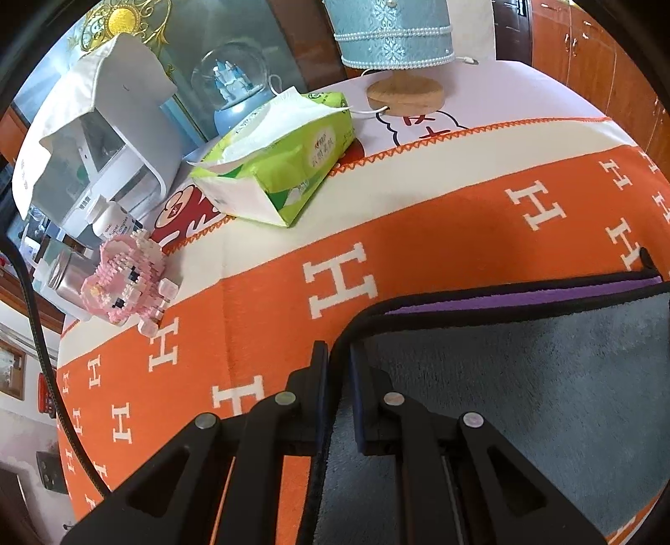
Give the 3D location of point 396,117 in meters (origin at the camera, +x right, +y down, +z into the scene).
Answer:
(0.072, -0.190, 0.244)

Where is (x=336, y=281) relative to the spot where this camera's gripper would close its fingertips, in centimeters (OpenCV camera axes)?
(0.3, -3.6, 4.1)

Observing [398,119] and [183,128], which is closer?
[398,119]

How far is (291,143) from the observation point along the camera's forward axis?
165mm

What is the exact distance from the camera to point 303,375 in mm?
95

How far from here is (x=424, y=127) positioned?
0.734 ft

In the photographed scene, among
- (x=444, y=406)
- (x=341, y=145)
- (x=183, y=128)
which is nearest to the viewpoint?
(x=444, y=406)

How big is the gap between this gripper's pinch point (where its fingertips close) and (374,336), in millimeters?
23

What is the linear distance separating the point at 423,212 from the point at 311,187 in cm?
9.2

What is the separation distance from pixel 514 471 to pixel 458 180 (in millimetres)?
199

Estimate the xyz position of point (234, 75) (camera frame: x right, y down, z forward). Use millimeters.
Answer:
(-117, -246, 214)

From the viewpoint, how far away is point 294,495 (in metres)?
0.116

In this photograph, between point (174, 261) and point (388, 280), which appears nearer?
point (388, 280)

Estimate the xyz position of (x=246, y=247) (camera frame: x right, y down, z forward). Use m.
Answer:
(-0.074, -0.031, 0.210)

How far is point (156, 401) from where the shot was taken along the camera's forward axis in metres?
0.170

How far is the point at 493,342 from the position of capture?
0.376 ft

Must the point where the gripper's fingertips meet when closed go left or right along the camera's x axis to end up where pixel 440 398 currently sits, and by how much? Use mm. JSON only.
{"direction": "right", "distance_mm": 54}

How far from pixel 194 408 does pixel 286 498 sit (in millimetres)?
95

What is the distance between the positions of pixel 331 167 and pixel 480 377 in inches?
8.02

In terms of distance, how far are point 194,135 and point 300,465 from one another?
1.741 feet

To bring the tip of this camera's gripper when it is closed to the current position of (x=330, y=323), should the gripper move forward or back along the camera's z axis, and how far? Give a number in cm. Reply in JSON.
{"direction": "forward", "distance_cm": 3.0}

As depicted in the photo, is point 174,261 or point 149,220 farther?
point 149,220

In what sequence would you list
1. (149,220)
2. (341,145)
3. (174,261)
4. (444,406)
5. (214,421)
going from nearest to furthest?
(214,421) < (444,406) < (341,145) < (174,261) < (149,220)

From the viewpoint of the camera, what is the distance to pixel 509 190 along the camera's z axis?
16.3 cm

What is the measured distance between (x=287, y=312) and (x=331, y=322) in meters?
0.032

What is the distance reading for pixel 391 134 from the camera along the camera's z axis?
229mm

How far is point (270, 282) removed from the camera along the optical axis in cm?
18.7
